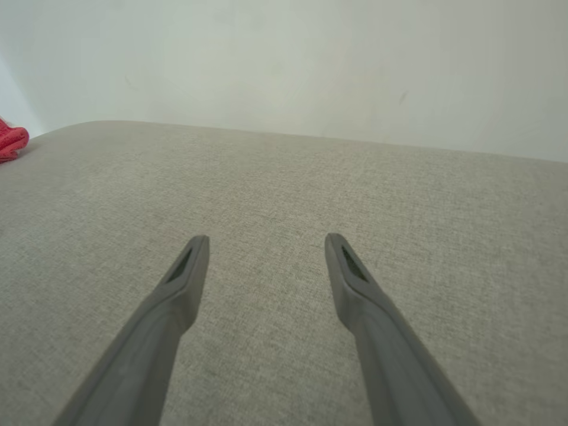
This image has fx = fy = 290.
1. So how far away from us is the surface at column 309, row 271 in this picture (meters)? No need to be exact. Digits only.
0.14
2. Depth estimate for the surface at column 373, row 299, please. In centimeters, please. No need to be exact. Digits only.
8
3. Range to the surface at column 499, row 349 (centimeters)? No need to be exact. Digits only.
10
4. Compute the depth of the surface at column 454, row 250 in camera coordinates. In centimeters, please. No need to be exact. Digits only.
15
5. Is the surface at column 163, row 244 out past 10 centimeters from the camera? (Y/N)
Y
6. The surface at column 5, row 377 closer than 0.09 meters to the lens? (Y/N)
N
